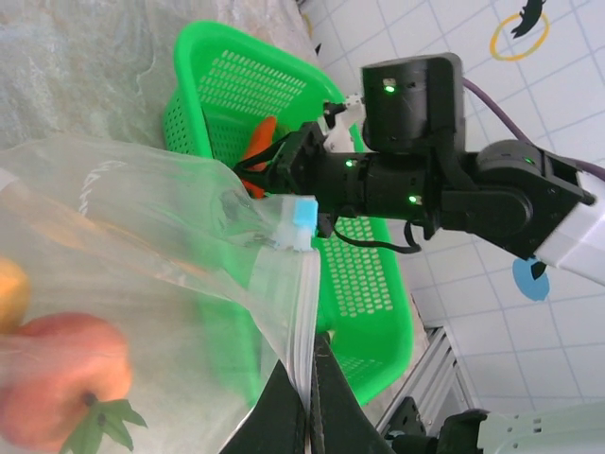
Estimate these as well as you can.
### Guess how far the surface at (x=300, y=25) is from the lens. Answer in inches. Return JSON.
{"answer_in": 26.4}

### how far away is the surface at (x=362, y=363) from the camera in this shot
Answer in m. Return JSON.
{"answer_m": 0.411}

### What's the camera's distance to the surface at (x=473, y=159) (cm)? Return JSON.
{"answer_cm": 27.2}

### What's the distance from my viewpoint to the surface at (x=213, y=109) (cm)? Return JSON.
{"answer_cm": 42.8}

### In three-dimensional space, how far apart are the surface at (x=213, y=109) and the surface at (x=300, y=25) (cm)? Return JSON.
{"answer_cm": 35.1}

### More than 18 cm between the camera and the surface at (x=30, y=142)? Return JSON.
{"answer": true}

